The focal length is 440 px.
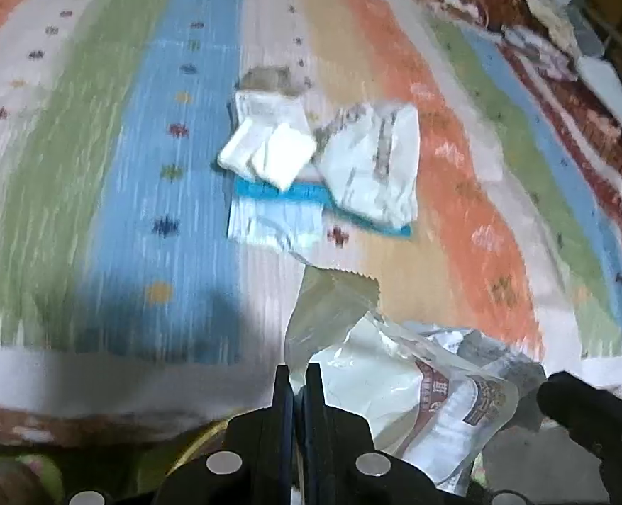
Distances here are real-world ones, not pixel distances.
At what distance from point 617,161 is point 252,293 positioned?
0.876m

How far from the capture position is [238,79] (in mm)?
477

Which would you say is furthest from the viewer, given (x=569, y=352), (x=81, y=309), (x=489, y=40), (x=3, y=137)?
(x=489, y=40)

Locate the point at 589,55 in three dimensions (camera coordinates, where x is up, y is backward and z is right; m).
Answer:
(0.623, -1.052, 0.868)

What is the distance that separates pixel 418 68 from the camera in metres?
0.662

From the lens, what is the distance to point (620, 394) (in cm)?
52.9

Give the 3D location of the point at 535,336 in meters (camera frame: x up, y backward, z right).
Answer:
(-0.085, -0.411, 0.238)

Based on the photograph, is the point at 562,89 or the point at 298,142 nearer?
the point at 298,142

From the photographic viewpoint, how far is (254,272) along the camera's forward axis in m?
0.332

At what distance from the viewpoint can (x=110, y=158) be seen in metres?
0.354

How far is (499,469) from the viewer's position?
91.3 cm

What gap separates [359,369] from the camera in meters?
0.139

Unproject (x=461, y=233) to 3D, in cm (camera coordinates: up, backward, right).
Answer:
(2.2, -45.0, 16.2)

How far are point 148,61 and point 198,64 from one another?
0.060m

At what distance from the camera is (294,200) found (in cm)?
35.8

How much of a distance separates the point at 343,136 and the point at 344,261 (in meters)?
0.118

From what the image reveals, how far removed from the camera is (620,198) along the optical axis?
25.71 inches

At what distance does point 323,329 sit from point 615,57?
146.1cm

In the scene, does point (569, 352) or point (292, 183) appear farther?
point (569, 352)

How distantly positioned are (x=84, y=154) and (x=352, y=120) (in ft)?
0.819

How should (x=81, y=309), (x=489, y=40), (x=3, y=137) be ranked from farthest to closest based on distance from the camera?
(x=489, y=40) > (x=3, y=137) > (x=81, y=309)

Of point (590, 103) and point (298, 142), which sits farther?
point (590, 103)

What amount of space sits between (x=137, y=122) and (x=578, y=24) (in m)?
1.433
